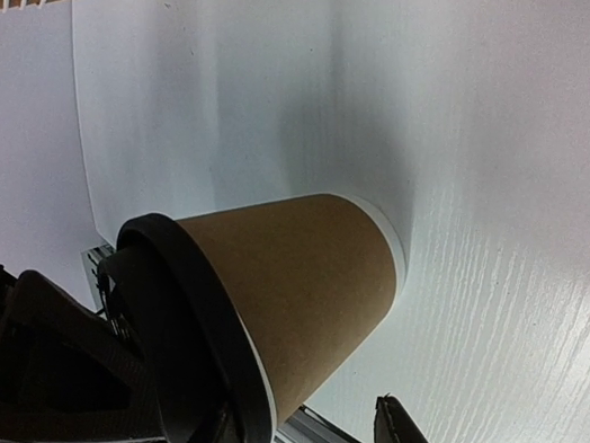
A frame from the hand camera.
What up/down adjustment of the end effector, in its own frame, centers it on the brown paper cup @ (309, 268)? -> up 0.023 m
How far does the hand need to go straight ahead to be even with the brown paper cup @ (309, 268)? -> about 0.038 m
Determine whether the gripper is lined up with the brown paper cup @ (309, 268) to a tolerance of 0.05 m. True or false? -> true
